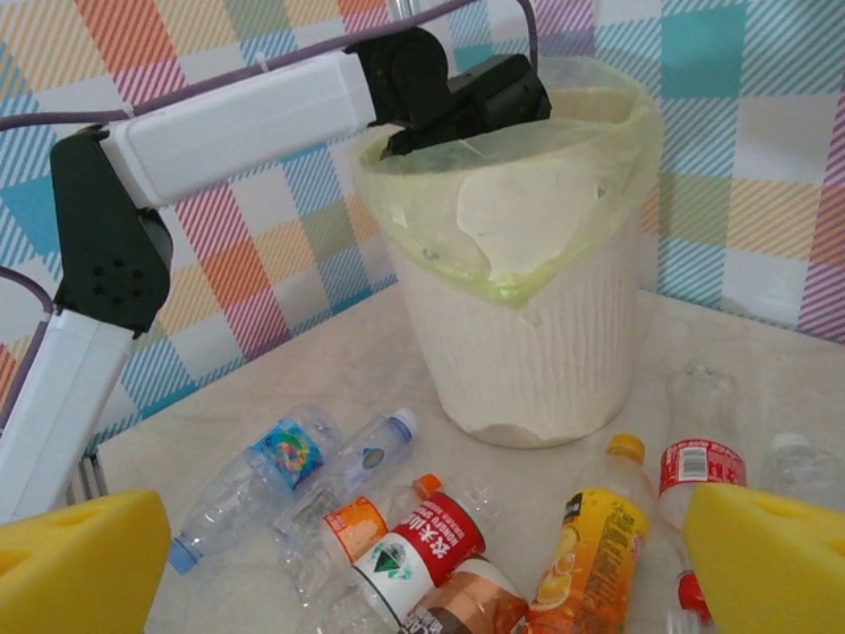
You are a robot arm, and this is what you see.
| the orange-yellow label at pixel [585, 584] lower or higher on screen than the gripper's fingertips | lower |
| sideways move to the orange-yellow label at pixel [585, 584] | right: 0.11 metres |
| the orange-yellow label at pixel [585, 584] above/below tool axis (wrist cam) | down: 0.23 metres |
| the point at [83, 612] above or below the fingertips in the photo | below |
